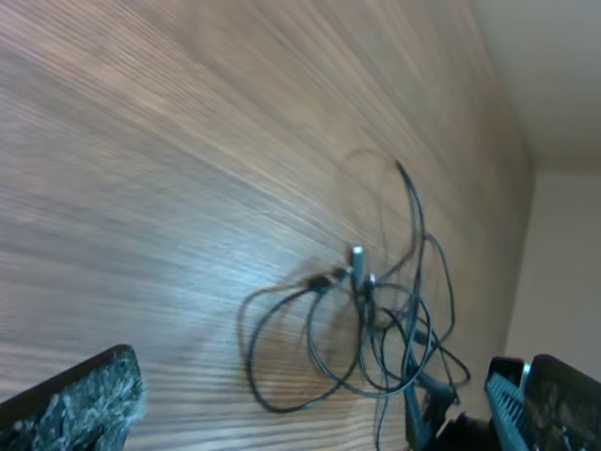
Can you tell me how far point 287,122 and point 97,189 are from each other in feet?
0.470

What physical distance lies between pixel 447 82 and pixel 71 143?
448 millimetres

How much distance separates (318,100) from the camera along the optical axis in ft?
1.078

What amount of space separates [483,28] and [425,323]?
0.445m

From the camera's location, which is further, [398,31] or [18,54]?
[398,31]

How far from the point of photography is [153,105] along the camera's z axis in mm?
231

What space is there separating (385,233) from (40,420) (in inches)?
15.08

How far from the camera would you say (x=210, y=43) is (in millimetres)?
252

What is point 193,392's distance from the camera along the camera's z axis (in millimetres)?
268

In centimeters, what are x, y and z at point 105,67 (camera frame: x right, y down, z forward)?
(-9.6, -7.9, 21.1)

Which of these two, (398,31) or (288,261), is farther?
(398,31)

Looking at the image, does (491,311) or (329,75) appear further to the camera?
(491,311)

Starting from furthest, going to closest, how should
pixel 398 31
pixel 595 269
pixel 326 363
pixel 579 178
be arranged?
pixel 579 178
pixel 595 269
pixel 398 31
pixel 326 363

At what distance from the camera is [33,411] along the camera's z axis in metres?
0.068

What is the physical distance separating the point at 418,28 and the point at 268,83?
0.805 ft

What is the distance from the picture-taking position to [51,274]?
0.203 m

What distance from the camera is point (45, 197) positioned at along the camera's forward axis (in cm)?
19.8

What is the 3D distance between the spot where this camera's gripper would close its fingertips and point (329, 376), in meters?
0.305

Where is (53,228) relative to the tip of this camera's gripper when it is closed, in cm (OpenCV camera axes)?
(-12.4, -3.3, 10.6)

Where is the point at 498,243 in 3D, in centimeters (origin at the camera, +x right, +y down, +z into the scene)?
(38.4, 3.5, 75.1)

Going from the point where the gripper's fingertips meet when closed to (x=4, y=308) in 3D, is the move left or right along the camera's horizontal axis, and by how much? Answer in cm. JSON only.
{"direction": "left", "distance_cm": 13.8}

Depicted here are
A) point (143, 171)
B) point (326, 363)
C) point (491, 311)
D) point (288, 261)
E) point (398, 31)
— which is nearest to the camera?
point (143, 171)

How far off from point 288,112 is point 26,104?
0.165 metres

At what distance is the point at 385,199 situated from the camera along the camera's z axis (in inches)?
16.56

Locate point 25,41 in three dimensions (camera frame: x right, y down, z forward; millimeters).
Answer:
(-118, -79, 186)

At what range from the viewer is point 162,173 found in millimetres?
238

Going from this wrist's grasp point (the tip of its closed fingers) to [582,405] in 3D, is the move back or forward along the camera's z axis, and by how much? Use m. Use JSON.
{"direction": "back", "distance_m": 0.024}
